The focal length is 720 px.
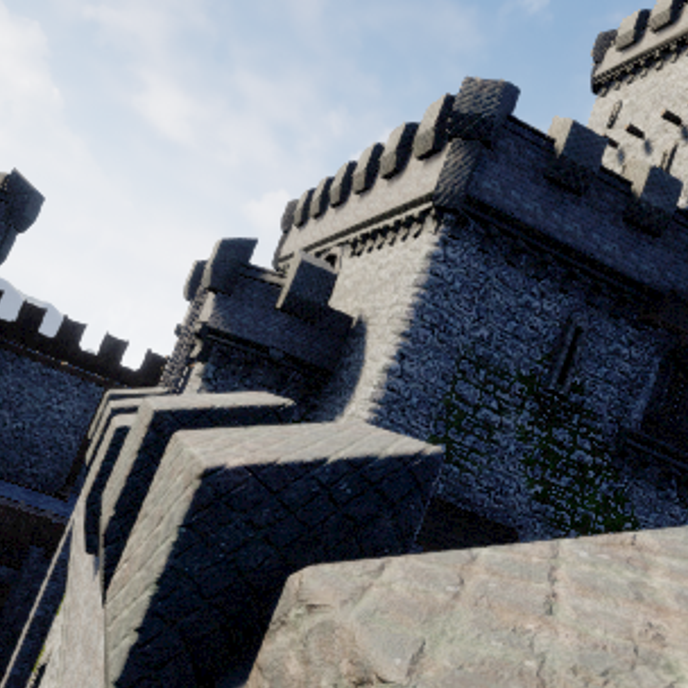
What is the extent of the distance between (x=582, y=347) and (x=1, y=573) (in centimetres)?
2097

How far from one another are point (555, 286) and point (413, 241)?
4.57 metres

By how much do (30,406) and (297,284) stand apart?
1516 centimetres

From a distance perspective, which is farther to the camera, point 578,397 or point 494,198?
point 578,397

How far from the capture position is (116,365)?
33458 mm

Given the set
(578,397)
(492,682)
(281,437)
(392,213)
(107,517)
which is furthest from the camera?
(392,213)

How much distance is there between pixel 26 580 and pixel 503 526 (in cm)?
1635

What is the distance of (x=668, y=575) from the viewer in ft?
6.26

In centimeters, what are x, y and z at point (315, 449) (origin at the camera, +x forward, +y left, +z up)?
(397, 17, -57)

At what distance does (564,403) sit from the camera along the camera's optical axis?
22901 millimetres

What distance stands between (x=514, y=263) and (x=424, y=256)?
9.01 feet

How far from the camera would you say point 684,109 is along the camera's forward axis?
34.0m

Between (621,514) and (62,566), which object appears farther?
(621,514)

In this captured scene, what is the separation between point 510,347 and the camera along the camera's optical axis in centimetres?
2226

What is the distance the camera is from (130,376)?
33.7m

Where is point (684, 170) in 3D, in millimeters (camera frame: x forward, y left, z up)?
(32307, -14589, 7511)

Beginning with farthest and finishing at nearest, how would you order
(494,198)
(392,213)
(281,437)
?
(392,213) > (494,198) > (281,437)

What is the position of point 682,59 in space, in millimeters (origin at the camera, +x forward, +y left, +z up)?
(35617, -16021, 13599)

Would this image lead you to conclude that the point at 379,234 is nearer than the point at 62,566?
No

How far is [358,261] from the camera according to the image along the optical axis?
27479mm

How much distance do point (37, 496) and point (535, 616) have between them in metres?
29.3

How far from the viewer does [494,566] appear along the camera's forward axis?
77.6 inches

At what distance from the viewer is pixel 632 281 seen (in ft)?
76.2
